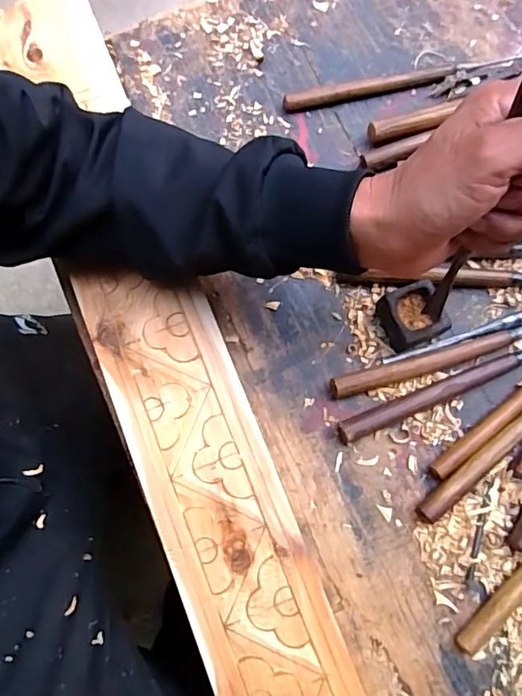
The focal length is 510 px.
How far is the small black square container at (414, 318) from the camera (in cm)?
42.8
